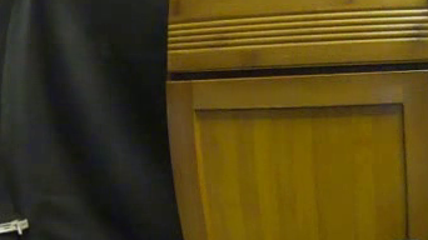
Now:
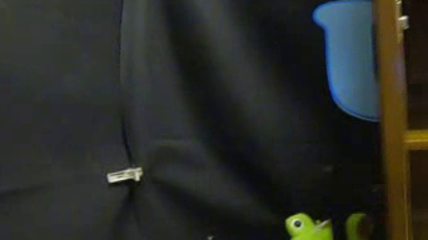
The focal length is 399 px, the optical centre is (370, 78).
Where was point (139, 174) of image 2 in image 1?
[23, 226]
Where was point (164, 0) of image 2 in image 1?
[42, 55]
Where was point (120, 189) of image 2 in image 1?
[8, 239]
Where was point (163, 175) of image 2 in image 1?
[47, 228]
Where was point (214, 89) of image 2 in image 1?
[86, 149]
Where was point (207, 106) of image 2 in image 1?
[80, 165]
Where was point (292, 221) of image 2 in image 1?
out of view
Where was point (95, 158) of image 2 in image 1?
out of view
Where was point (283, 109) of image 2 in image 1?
[148, 173]
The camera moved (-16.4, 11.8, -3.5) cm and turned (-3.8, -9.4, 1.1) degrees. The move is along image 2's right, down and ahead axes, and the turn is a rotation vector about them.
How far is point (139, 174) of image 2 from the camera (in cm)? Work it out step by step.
Same point in image 1: (23, 226)
Lens distortion: too large to triangulate
Estimated depth: about 84.8 cm
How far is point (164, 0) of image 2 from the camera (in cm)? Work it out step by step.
Same point in image 1: (42, 55)
Lens distortion: too large to triangulate
Estimated depth: about 89.6 cm
